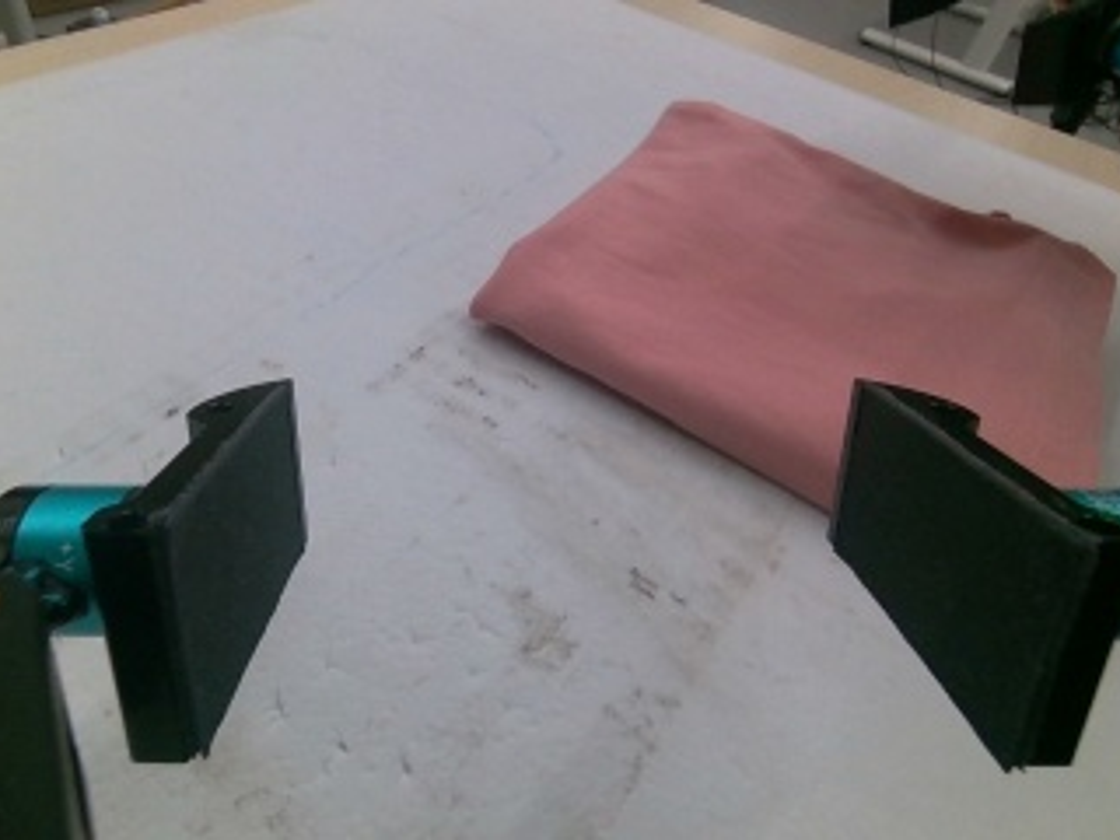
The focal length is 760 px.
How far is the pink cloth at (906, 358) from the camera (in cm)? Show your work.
Real span ≈ 19.7 cm
Edges: (550, 222), (1102, 434)
Apparent span = √((1102 - 550)² + (434 - 222)²) = 591 px
Distance = focal length × real span / apparent span = 760 × 19.7 / 591 = 25.3 cm
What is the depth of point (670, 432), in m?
0.235
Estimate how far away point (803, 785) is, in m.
0.166
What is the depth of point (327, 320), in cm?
25.2
